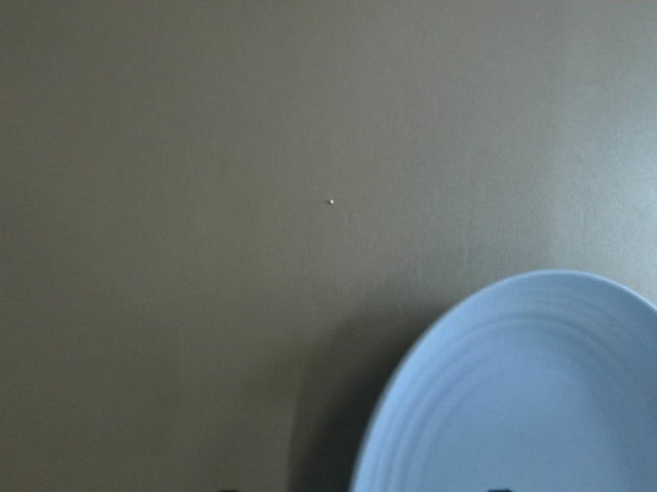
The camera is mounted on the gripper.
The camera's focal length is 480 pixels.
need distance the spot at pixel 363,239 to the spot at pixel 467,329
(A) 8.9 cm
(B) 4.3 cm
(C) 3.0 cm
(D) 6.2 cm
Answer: (D)
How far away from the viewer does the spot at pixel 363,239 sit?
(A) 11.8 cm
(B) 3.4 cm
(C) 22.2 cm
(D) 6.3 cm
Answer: (C)
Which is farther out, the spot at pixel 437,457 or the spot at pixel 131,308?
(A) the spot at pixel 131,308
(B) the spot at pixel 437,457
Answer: (B)
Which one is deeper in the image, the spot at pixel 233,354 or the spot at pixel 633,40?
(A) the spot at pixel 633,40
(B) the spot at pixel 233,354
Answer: (A)
